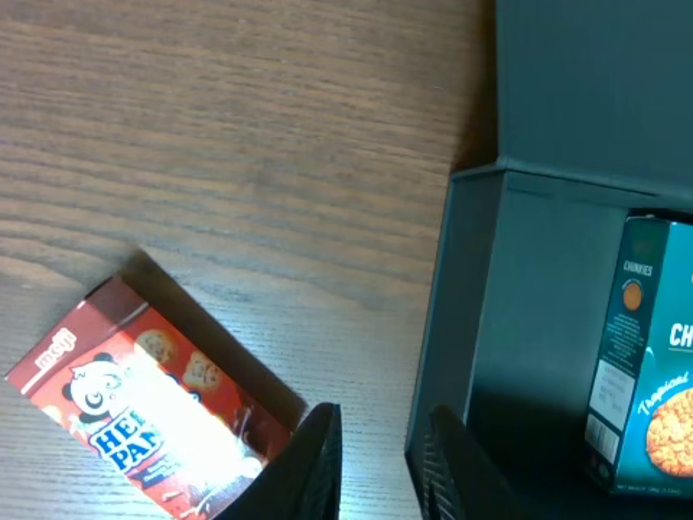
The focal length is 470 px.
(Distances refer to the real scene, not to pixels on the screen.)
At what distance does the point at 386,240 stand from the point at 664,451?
0.20 meters

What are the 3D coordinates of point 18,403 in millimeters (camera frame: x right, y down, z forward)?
(-192, 84, 286)

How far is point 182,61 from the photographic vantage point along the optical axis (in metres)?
0.27

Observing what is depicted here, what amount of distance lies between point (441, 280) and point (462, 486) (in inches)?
8.67

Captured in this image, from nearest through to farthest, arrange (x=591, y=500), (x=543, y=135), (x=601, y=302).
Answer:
(x=543, y=135)
(x=591, y=500)
(x=601, y=302)

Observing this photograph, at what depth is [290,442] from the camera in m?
0.07

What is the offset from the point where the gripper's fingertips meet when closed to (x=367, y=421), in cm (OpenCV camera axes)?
(0.8, 6.8, 20.1)

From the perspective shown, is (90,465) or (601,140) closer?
(601,140)

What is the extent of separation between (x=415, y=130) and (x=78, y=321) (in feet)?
0.68

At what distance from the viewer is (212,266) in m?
0.28

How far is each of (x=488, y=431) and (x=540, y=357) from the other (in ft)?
0.19

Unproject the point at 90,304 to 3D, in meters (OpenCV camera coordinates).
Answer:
(-0.126, 0.022, 0.240)

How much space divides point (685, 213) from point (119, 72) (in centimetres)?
32.5

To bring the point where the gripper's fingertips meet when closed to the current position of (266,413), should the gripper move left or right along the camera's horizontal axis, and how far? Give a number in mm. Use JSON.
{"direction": "left", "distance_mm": 51}

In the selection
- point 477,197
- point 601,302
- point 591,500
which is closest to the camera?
point 477,197

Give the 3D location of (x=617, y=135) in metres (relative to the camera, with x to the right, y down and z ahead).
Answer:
(0.126, -0.058, 0.209)

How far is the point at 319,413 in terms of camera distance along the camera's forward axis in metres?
0.09

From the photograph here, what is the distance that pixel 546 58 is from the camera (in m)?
0.22

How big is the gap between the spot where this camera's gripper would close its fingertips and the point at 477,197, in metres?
0.17

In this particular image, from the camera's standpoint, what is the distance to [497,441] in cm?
29.9

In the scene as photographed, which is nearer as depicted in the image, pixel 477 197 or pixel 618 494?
pixel 477 197

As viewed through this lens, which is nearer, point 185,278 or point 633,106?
point 633,106

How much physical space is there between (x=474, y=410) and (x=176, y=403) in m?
0.18

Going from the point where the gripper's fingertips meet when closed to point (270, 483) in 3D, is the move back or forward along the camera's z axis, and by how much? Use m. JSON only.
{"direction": "back", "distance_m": 0.032}

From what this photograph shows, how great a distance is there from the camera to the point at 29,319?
0.28 metres

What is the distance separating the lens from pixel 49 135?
268 mm

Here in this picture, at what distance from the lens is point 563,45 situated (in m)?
0.22
